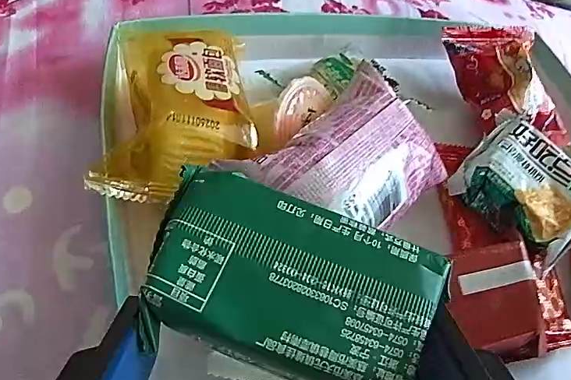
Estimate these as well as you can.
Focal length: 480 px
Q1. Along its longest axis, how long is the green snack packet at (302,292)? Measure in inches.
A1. 2.5 inches

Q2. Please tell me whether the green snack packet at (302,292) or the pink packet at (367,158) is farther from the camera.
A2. the pink packet

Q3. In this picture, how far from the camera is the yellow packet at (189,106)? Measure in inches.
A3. 6.7 inches

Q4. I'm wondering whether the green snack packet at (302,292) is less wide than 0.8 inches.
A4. no

